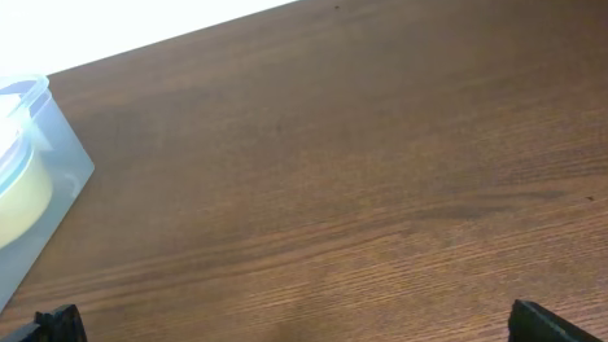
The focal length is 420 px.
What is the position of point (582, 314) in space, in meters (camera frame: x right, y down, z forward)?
(0.142, 0.073, 0.218)

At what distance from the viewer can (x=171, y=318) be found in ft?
0.863

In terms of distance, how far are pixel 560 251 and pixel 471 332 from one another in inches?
2.92

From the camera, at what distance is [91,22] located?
0.551m

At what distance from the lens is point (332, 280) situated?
0.260 meters

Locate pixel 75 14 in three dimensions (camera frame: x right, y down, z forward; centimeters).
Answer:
(-30.1, -20.6, 54.0)

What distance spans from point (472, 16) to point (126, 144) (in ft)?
1.272

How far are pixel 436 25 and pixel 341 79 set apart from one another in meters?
0.130

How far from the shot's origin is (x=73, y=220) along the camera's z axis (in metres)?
0.349

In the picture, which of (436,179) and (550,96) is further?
(550,96)

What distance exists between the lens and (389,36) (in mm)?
460

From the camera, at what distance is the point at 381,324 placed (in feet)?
0.770

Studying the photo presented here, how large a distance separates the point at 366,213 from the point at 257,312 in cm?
9.9

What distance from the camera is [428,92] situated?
1.232 feet

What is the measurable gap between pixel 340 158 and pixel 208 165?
0.382 feet

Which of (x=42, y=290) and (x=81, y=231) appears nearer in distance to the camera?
(x=42, y=290)

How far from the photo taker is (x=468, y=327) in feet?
0.737

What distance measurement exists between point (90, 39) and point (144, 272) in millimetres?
413

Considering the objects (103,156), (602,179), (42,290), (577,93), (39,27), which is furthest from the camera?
(39,27)

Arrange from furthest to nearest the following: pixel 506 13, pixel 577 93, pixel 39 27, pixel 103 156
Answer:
pixel 39 27 → pixel 506 13 → pixel 103 156 → pixel 577 93

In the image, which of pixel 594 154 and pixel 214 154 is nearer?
pixel 594 154

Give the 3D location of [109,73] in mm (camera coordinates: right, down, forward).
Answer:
(-258, -130, 546)

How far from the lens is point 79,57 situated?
57.8 cm
